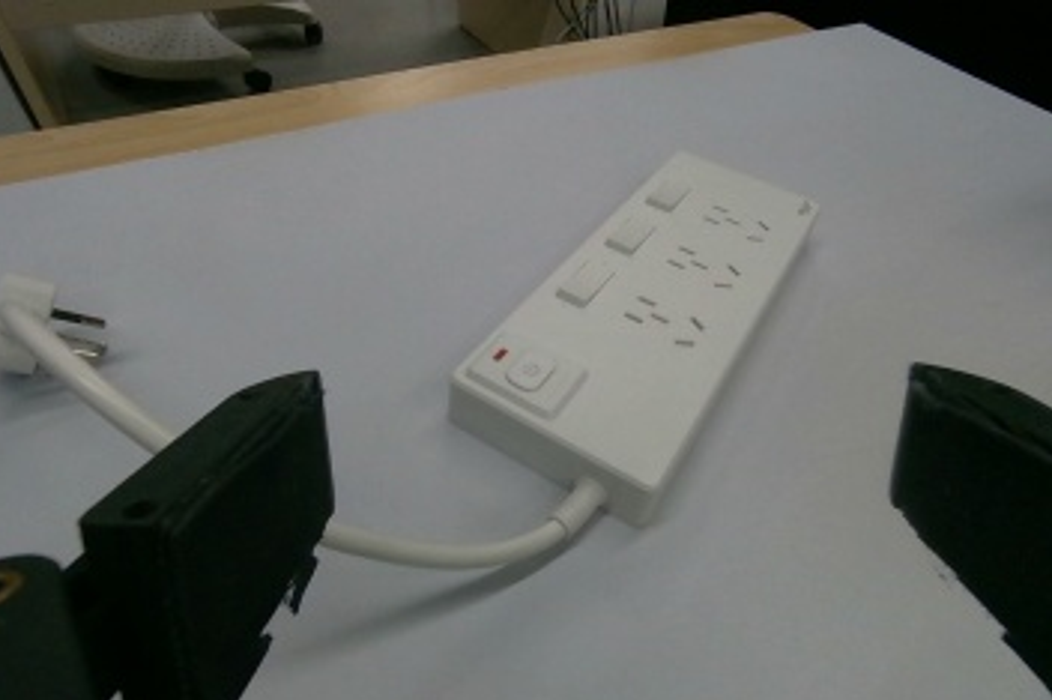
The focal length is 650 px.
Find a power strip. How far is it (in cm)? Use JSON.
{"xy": [584, 387], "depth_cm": 23.9}
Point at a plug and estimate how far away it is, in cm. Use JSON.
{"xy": [4, 357], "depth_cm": 22.5}
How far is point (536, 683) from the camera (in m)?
0.19
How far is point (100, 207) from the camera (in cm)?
32.3
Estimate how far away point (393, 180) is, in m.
0.36
